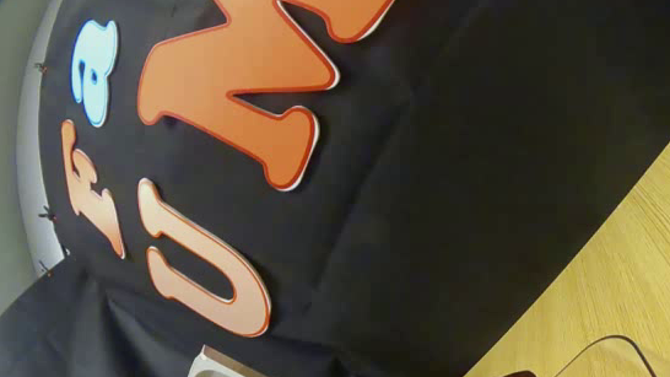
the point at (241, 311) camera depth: 704 mm
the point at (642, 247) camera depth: 316 mm
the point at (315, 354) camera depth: 723 mm
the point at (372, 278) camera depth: 555 mm
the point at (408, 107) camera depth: 438 mm
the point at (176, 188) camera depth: 623 mm
